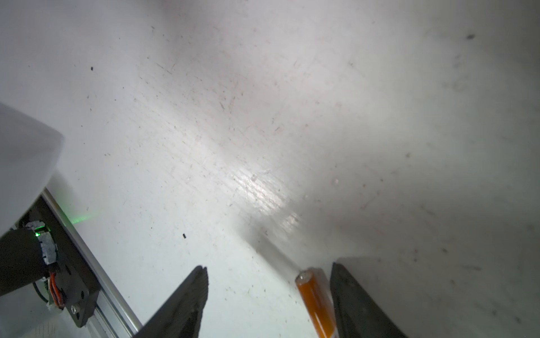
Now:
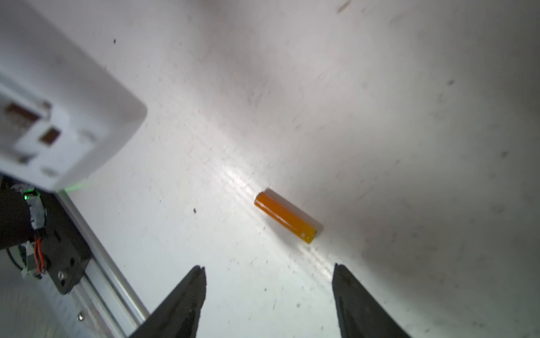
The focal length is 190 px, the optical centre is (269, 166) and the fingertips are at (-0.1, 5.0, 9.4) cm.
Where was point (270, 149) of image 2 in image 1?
[251, 158]
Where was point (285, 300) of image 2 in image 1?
[290, 335]
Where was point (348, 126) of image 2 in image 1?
[337, 119]
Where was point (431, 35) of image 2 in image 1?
out of view
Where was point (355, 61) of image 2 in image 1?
[336, 36]
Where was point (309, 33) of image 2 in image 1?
[277, 14]
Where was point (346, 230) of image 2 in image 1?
[351, 248]
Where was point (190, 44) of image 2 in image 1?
[157, 55]
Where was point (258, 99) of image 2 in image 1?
[231, 103]
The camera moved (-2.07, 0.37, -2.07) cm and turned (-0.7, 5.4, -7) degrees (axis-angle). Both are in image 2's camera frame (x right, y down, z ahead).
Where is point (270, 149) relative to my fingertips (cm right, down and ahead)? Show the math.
In image 1: (251, 158)
Lens distortion: small
With the camera's turn undone = (251, 158) rotated by (0.7, -5.4, 7) degrees = (234, 152)
Shift in x = 234 - 270 = -36 px
Pixels from centre = 234 - 269 = -35 px
Depth = (focal length * move right - pixels from centre * move ahead) / shift = (190 * (-2.07) - (-35) * (-2.07)) / (-36) = (-393.3 - 72.45) / (-36) = -465.75 / (-36) = 12.9 cm
Right of the camera = (x - centre x) * depth / focal length = (270 - 269) * 12.9 / 190 = 0.1 cm
Down from the camera = (y - centre y) * depth / focal length = (149 - 166) * 12.9 / 190 = -1.2 cm
From the fingertips = (right, down, depth) - fingertips = (0.1, -1.2, 12.9) - (-0.1, 5.0, 9.4) = (0.2, -6.2, 3.5) cm
Between the fingers? no
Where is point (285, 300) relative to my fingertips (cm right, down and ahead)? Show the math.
In image 1: (290, 335)
Lens distortion: small
With the camera's turn undone = (290, 335) rotated by (0.7, -5.4, 7) degrees = (252, 331)
Shift in x = 252 - 285 = -33 px
Pixels from centre = 252 - 269 = -17 px
Depth = (focal length * move right - pixels from centre * move ahead) / shift = (190 * (-2.07) - (-17) * (-2.07)) / (-33) = (-393.3 - 35.19) / (-33) = -428.49 / (-33) = 13.0 cm
Right of the camera: about 1.1 cm
Down from the camera: about 8.6 cm
From the fingertips = (right, down, depth) - fingertips = (1.1, 8.6, 13.0) - (-0.1, 5.0, 9.4) = (1.2, 3.6, 3.6) cm
Between the fingers? no
